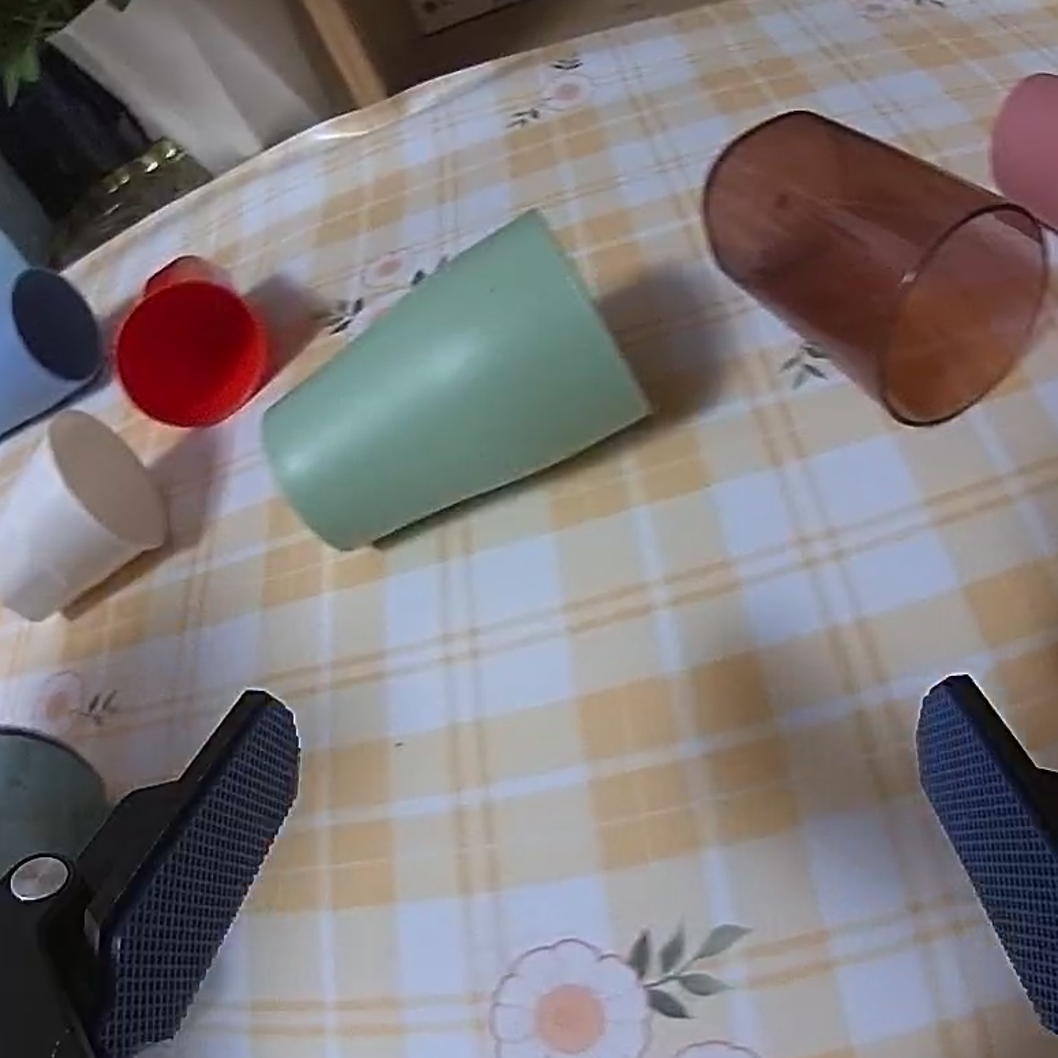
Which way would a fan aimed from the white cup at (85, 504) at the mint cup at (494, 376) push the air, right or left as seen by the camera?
right
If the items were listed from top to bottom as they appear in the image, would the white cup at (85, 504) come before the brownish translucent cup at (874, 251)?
no
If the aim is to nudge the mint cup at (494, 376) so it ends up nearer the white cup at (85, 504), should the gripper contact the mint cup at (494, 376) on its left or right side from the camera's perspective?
right
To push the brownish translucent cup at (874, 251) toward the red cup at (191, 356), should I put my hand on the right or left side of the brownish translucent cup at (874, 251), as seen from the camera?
right
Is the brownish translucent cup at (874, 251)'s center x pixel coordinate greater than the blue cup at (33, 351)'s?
yes
